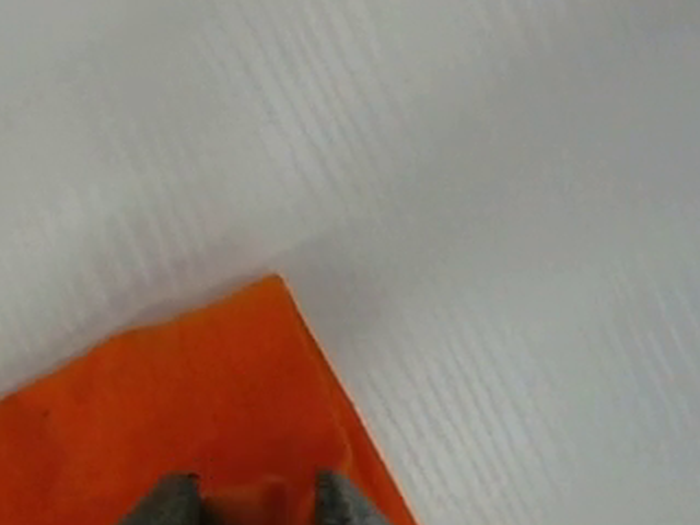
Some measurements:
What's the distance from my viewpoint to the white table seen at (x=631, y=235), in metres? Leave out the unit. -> 0.212
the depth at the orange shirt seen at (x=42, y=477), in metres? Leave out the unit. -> 0.190
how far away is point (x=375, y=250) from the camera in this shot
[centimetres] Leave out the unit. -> 20.2
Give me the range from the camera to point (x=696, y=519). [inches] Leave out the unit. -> 8.8
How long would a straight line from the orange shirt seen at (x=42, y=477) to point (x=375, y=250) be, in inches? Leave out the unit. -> 3.3
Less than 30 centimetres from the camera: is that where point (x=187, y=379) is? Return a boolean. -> True
